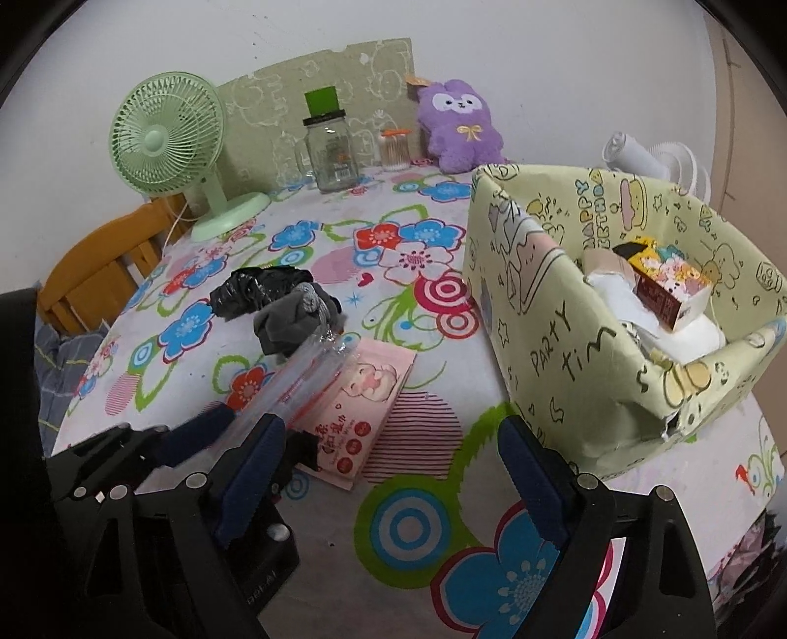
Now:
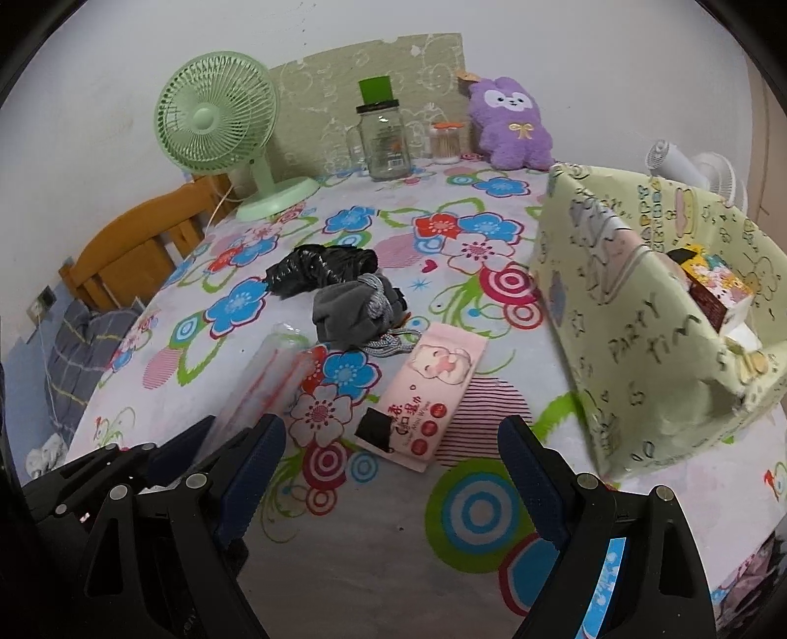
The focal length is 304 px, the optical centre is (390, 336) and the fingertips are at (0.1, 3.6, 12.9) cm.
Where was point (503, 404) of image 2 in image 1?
[432, 418]
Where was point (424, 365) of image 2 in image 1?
[349, 384]
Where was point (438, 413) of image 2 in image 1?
[361, 431]
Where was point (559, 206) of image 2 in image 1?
[481, 211]
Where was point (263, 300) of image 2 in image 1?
[210, 322]
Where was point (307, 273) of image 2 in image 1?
[245, 296]
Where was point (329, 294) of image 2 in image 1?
[266, 315]
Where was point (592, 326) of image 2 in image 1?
[514, 336]
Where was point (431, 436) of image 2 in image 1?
[356, 454]
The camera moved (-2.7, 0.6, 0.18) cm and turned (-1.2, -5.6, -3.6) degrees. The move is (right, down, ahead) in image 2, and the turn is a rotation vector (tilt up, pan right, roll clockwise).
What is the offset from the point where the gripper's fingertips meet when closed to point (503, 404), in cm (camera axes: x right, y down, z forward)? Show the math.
Same point in image 1: (432, 418)
Lens distortion: too large to triangulate
Depth by eye ≈ 15.6 cm
Right of the camera ≈ 6.2 cm
Down from the camera ≈ 3.7 cm
Offset = (right, down, depth) − fingertips = (6.2, 3.7, 15.6) − (0.1, 3.6, 12.9) = (6.1, 0.1, 2.7) cm
Would closing now pinch that exact spot? no
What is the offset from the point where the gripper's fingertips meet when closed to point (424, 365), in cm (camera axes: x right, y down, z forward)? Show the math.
Same point in image 1: (349, 384)
Lens distortion: small
Corrected for the turn = (349, 384) rotated by (1.2, 5.6, 3.6) degrees = (376, 375)
Disparity in x = 376 − 424 = -48 px
Pixels from centre = 376 − 390 = -14 px
Depth = (focal length × move right − pixels from centre × move ahead) ÷ disparity = (304 × (-2.7) − (-14) × 0.18) ÷ (-48) = (-820.8 − (-2.52)) ÷ (-48) = -818.28 ÷ (-48) = 17.0 cm
Right of the camera = (x − centre x) × depth ÷ focal length = (424 − 390) × 17.0 ÷ 304 = 1.9 cm
Down from the camera = (y − centre y) × depth ÷ focal length = (365 − 336) × 17.0 ÷ 304 = 1.6 cm
Offset = (right, down, depth) − fingertips = (1.9, 1.6, 17.0) − (0.1, 3.6, 12.9) = (1.8, -2.0, 4.1) cm
Would closing now pinch that exact spot? no
